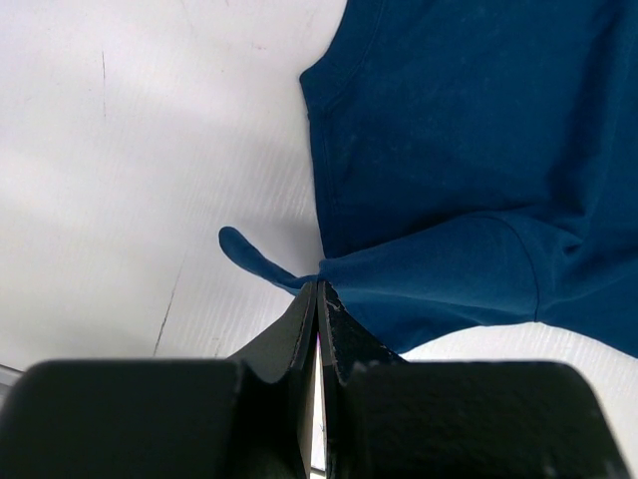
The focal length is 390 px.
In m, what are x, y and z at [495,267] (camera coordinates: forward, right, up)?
(0.232, 0.104, -0.013)

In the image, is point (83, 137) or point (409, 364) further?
point (83, 137)

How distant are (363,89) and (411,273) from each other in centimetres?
12.9

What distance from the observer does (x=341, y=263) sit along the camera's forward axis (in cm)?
22.6

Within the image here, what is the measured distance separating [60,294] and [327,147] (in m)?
0.212

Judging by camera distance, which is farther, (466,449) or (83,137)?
(83,137)

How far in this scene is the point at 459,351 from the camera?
0.278 meters

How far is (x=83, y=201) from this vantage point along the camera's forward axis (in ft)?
0.870

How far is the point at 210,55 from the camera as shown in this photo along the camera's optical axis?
0.259 metres

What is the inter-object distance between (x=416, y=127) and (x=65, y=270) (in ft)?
0.856

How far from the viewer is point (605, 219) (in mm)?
267

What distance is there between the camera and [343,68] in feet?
0.855

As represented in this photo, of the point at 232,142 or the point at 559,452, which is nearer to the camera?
the point at 559,452

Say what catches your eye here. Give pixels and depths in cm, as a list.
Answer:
- navy hem (419, 280): 22.4 cm

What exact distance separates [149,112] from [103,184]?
0.058 metres

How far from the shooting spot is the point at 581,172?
0.845ft

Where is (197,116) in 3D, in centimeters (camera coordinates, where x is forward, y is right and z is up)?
(26.2, -8.3, 8.7)

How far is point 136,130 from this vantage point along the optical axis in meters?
0.262
